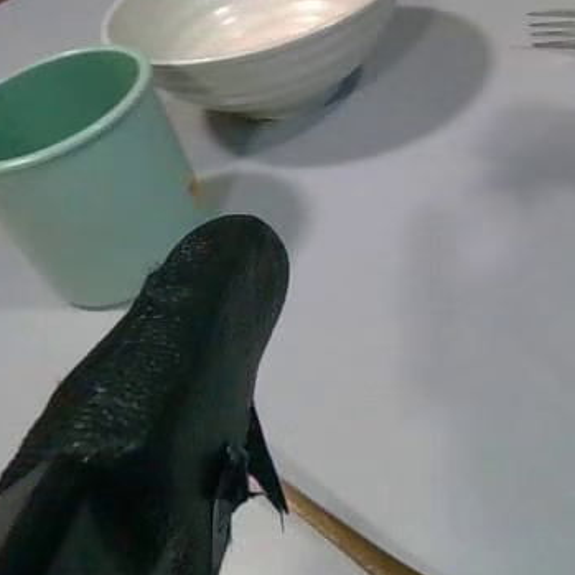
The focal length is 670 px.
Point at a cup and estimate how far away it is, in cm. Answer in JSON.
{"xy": [68, 150], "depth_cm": 21.7}
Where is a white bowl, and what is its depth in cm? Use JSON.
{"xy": [251, 27], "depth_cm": 39.7}
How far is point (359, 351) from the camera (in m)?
0.237
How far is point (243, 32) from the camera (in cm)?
39.7
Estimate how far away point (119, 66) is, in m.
0.268
